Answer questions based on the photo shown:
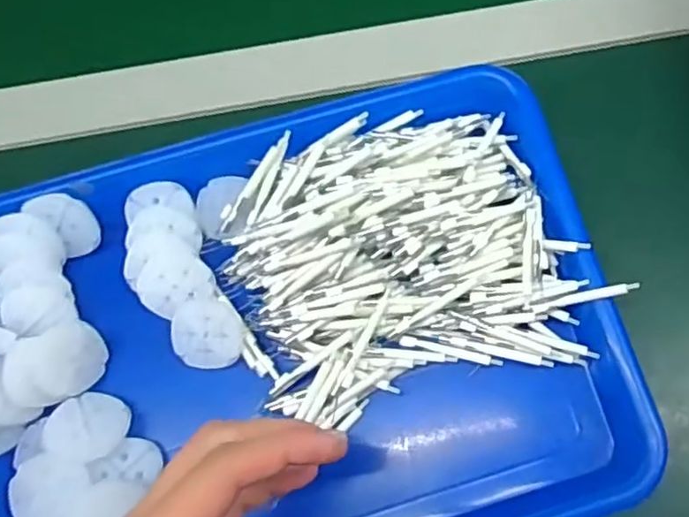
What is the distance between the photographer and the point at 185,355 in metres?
0.355

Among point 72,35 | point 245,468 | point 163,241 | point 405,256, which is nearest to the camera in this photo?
point 245,468

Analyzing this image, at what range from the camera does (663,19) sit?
0.375 metres

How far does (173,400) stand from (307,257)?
0.101 meters

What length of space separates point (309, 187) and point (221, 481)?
172 millimetres

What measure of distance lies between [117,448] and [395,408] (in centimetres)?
13.9

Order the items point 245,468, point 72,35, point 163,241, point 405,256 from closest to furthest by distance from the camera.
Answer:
point 245,468 → point 405,256 → point 163,241 → point 72,35

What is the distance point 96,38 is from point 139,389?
27.72 inches

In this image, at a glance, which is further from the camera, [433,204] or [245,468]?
[433,204]

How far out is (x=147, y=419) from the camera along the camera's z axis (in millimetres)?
357

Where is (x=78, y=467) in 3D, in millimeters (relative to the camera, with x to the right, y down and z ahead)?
(-128, 105, 346)

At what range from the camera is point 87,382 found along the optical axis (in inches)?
14.40

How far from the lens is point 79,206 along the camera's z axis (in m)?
0.382

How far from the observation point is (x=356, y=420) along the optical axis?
13.36 inches

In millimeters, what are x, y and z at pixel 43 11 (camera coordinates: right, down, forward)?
(-333, -277, 851)

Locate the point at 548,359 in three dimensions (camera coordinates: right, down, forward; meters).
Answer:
(0.105, 0.052, 0.323)

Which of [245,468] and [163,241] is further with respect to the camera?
[163,241]

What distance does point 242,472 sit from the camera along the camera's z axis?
238 mm

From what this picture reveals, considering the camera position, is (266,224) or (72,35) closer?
(266,224)

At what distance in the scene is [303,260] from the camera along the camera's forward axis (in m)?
0.352

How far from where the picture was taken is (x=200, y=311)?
0.357 metres

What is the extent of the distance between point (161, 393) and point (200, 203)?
10.5cm

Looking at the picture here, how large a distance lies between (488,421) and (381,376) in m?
0.064
